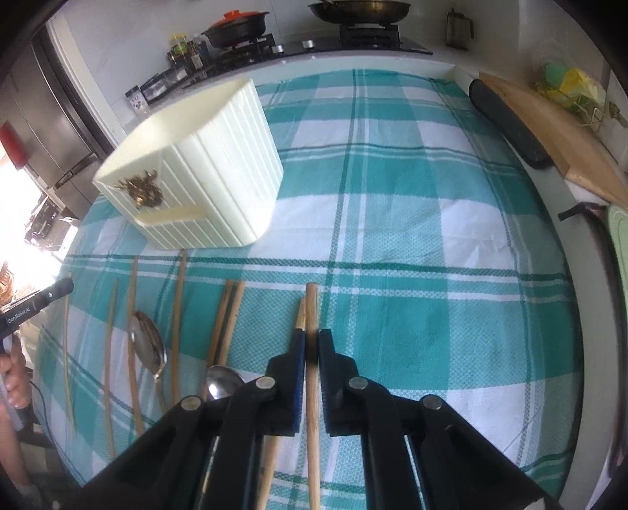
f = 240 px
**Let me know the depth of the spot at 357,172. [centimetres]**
Approx. 24.5 cm

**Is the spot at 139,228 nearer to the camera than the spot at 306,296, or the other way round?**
The spot at 306,296

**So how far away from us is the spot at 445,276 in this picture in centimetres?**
Approx. 17.4 cm

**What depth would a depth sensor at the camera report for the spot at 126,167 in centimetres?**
Approx. 13.3 cm

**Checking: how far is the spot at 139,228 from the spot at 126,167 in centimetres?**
Approx. 9.4 cm

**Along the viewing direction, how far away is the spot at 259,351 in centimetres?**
Approx. 17.7 cm

